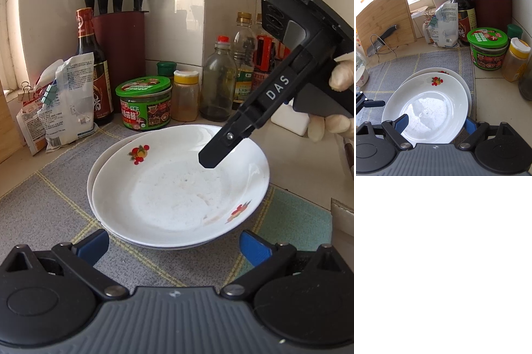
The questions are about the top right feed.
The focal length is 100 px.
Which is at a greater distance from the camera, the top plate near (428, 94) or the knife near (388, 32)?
knife

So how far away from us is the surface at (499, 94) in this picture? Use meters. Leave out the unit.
0.206

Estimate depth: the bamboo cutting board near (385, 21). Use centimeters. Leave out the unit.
27.7

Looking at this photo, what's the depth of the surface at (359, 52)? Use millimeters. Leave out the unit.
406

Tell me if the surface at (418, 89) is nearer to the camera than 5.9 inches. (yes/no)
no

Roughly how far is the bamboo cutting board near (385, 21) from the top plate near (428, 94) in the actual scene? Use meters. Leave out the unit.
0.343

